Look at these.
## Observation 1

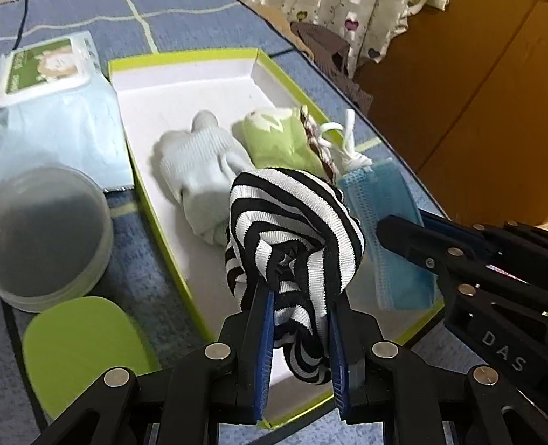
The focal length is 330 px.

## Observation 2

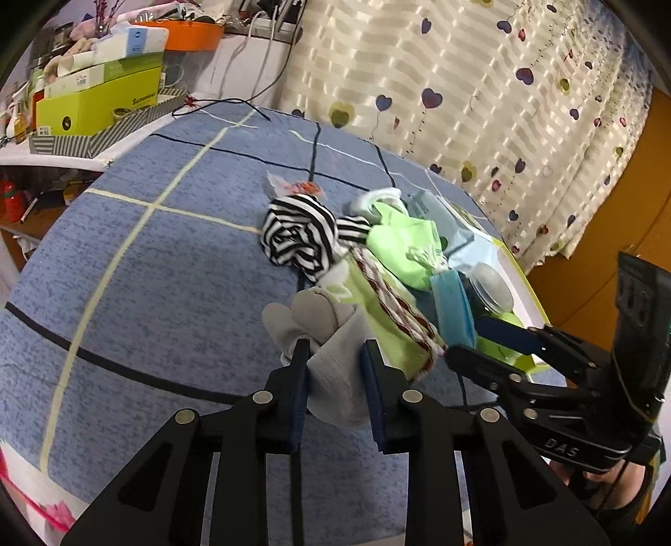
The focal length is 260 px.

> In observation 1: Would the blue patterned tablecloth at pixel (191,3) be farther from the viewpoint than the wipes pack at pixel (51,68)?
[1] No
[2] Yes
2
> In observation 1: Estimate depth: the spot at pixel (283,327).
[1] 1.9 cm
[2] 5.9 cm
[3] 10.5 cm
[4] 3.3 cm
3
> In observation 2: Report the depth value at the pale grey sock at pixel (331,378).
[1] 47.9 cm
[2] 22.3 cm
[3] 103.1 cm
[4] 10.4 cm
4
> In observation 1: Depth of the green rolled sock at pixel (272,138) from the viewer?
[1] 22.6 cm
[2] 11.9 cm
1
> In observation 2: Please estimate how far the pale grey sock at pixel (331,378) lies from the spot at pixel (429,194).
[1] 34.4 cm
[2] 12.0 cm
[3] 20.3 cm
1
